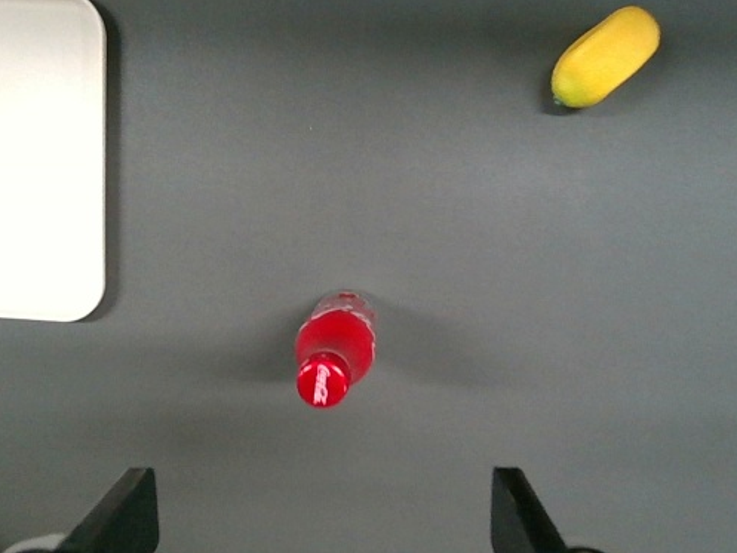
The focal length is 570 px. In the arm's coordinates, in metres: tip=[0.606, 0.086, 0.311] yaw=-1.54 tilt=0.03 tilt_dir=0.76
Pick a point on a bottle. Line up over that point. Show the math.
Bottle: pixel (335, 344)
Going straight down, the gripper lands at: (346, 341)
Error right in the image ≈ -0.006 m
Error up in the image ≈ -0.001 m
Image right, in the arm's axes = (cos(yaw), sin(yaw)) = (cos(-1.54), sin(-1.54)) = (0.031, -1.000)
Image up, in the arm's axes = (-sin(yaw), cos(yaw)) = (1.000, 0.031)
Move = error right · image right + error up · image up = -0.006 · (0.031, -1.000) + (-0.001) · (1.000, 0.031) = (-0.001, 0.006) m
New position = tip + move = (0.606, 0.086) + (-0.001, 0.006) = (0.605, 0.092) m
Distance to move = √((-0.001)² + 0.006²) = 0.006 m
Already lined up (within 0.02 m)? 0.006 < 0.02, so yes
